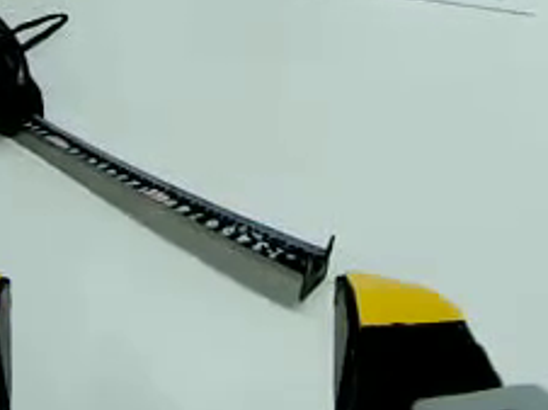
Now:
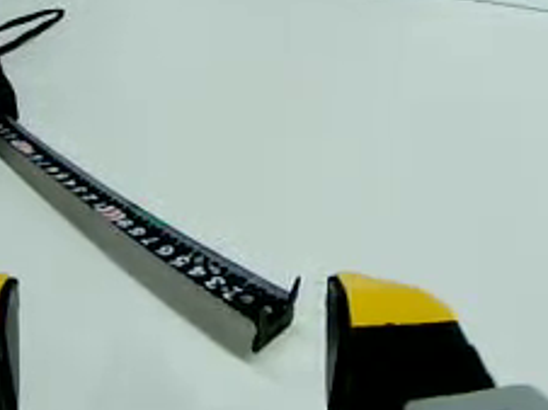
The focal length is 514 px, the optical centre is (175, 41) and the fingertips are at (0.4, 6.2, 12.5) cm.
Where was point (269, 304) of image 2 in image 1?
[308, 259]
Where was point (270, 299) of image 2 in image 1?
[309, 256]
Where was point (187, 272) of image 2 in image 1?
[235, 240]
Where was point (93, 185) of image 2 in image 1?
[133, 172]
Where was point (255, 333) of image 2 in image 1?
[302, 283]
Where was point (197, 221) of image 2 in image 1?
[234, 201]
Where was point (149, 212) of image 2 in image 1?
[189, 192]
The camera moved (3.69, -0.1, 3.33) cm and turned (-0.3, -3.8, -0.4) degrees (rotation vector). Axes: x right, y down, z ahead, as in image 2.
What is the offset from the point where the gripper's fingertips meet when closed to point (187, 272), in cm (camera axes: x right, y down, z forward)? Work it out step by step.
Match in image 1: (235, 240)
Lens distortion: noticeable, but triangulation still works here
With the camera's turn undone = (235, 240) rotated by (0.3, 3.8, 0.4) degrees = (268, 239)
Disparity in x = 268 - 187 = 81 px
Pixels from centre = 268 - 175 = 93 px
Depth = (focal length * move right - pixels from centre * move ahead) / disparity = (514 * 3.69 - 93 * 3.33) / 81 = (1896.66 - 309.69) / 81 = 1586.97 / 81 = 19.6 cm
Right of the camera ~ 0.5 cm
Down from the camera ~ 9.5 cm
Offset = (right, down, depth) - fingertips = (0.5, 9.5, 19.6) - (0.4, 6.2, 12.5) = (0.1, 3.3, 7.1) cm
Is that point where the fingertips would close? no
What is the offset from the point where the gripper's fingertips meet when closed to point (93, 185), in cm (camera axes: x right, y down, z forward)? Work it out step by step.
Match in image 1: (133, 172)
Lens distortion: small
With the camera's turn undone = (133, 172) rotated by (0.3, 3.8, 0.4) degrees = (166, 169)
Disparity in x = 166 - 93 = 73 px
Pixels from centre = 166 - 175 = -9 px
Depth = (focal length * move right - pixels from centre * move ahead) / disparity = (514 * 3.69 - (-9) * 3.33) / 73 = (1896.66 - (-29.97)) / 73 = 1926.63 / 73 = 26.4 cm
Right of the camera ~ -4.3 cm
Down from the camera ~ 7.7 cm
Offset = (right, down, depth) - fingertips = (-4.3, 7.7, 26.4) - (0.4, 6.2, 12.5) = (-4.7, 1.5, 13.9) cm
Is that point where the fingertips would close? no
